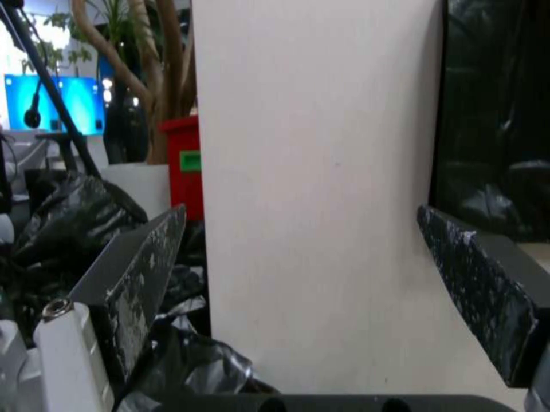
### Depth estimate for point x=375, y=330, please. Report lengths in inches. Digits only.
21.0

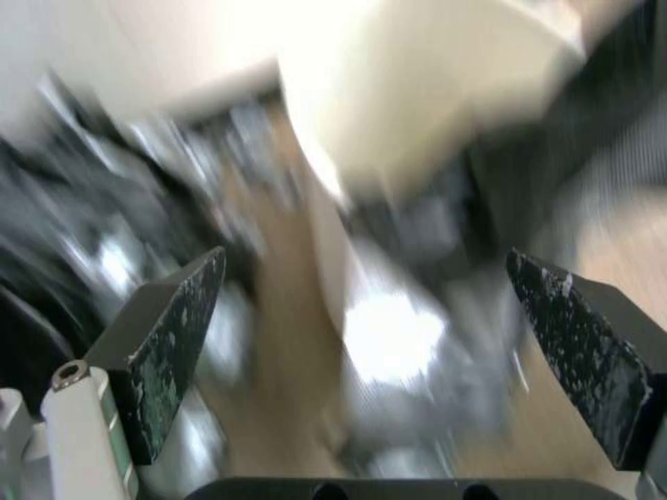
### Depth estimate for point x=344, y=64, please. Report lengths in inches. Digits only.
12.8

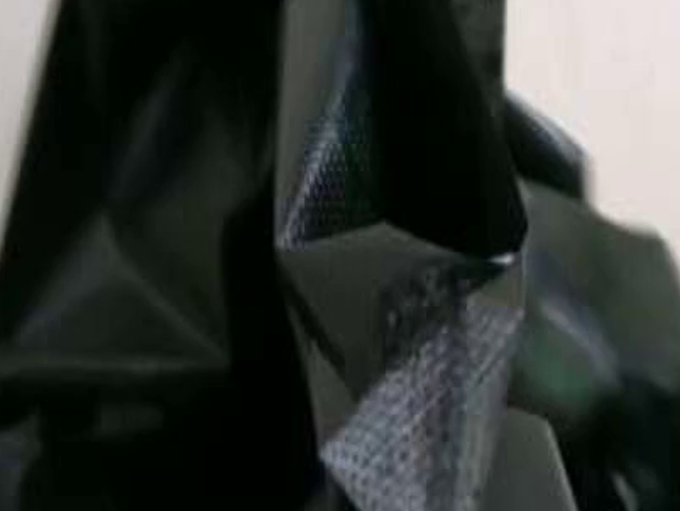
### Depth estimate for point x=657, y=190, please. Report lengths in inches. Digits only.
22.3

